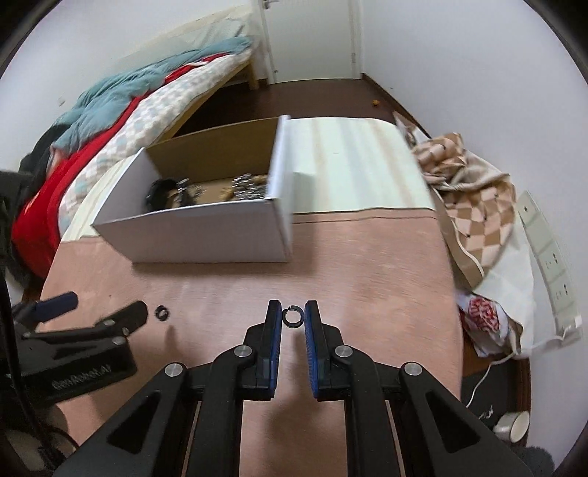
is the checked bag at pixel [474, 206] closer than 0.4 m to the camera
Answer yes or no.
no
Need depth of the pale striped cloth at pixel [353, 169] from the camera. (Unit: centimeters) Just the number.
23.8
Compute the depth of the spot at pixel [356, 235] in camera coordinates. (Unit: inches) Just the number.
7.5
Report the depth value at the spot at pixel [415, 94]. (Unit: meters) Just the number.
0.921
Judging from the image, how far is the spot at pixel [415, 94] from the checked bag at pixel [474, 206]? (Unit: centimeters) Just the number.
90.5
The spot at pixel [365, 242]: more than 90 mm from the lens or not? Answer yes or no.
yes
